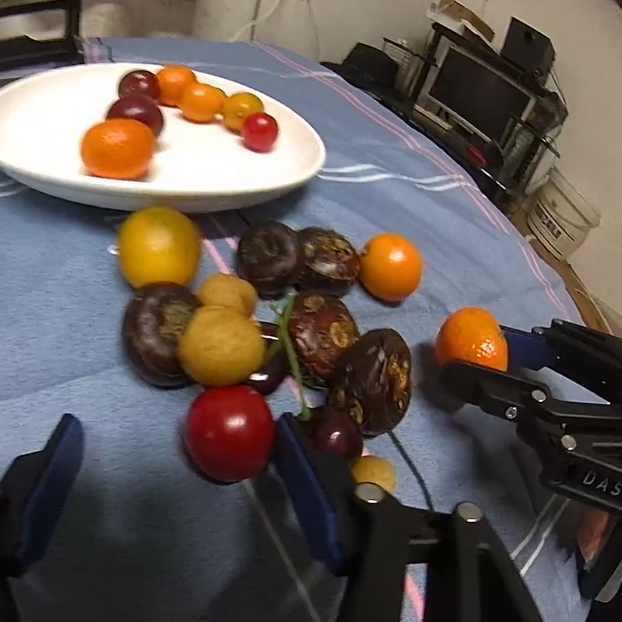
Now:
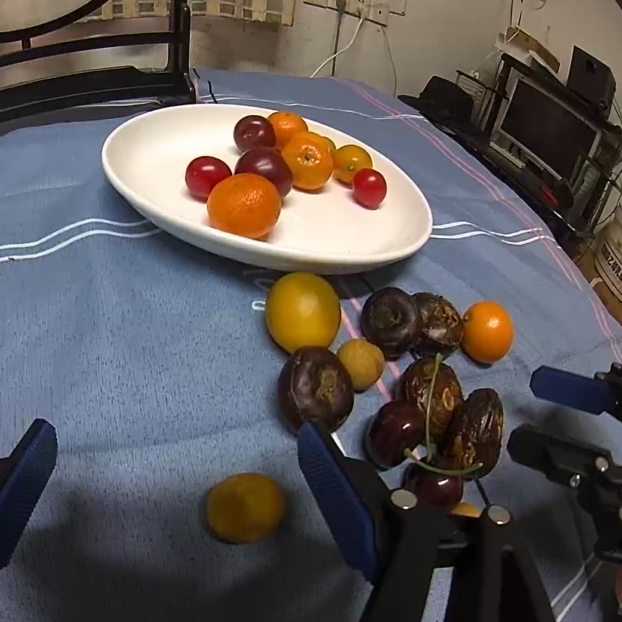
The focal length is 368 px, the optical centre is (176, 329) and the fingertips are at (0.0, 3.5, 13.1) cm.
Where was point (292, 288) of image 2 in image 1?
[142, 223]
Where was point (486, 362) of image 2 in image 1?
[392, 299]
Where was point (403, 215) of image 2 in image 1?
[293, 152]
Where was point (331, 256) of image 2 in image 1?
[198, 190]
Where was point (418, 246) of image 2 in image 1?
[306, 179]
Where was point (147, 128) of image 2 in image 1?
[26, 91]
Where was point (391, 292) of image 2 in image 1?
[266, 225]
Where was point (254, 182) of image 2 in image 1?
[122, 125]
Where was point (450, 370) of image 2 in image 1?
[340, 304]
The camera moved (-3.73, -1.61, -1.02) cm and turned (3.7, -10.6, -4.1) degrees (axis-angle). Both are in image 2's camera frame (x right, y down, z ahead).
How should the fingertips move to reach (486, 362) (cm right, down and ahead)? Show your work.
Match in image 1: (392, 299)
Lens distortion: too large to triangulate
Estimated depth ~ 16.3 cm
Right of the camera ~ 18.8 cm
Down from the camera ~ 2.0 cm
From the fingertips = (right, down, depth) - fingertips = (18.8, 2.0, 16.3) - (0.0, 3.5, 13.1) = (18.8, -1.5, 3.2) cm
Between the fingers? no
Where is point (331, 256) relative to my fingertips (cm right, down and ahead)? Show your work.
Match in image 1: (198, 190)
Lens distortion: too large to triangulate
Estimated depth ~ 16.8 cm
Right of the camera ~ 7.7 cm
Down from the camera ~ -3.6 cm
From the fingertips = (right, down, depth) - fingertips = (7.7, -3.6, 16.8) - (0.0, 3.5, 13.1) = (7.7, -7.1, 3.7) cm
Between the fingers? no
